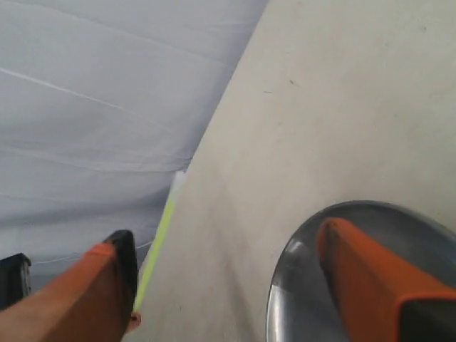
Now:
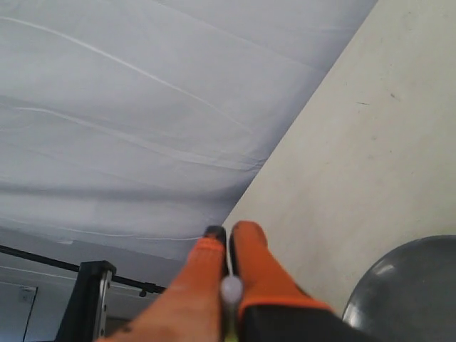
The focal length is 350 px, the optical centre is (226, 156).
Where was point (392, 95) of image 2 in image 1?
[290, 81]
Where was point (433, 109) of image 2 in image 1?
[324, 90]
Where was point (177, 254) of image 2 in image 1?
hidden
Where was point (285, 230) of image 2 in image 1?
[214, 224]
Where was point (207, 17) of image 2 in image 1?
[107, 19]
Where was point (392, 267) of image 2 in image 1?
[303, 241]
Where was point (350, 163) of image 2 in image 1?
[263, 150]
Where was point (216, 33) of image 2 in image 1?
[119, 35]
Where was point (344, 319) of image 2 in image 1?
[268, 299]
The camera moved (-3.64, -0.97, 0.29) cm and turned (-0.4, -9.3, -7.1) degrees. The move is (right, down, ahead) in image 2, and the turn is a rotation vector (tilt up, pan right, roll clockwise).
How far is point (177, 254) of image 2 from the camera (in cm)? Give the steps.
Match in image 1: hidden, so can't triangulate
Estimated depth ≈ 103.0 cm
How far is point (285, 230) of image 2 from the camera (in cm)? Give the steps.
Match in image 1: (214, 224)
Lens distortion: small
Corrected for the turn = (214, 224) rotated by (0.4, 9.3, 7.1) degrees = (263, 223)
Disparity in x = 263 - 285 = -22 px
Pixels from centre = 263 - 226 = 37 px
Depth = (focal length × move right - pixels from centre × move ahead) / disparity = (350 × (-3.64) - 37 × 0.29) / (-22) = (-1274 - 10.73) / (-22) = -1284.73 / (-22) = 58.4 cm
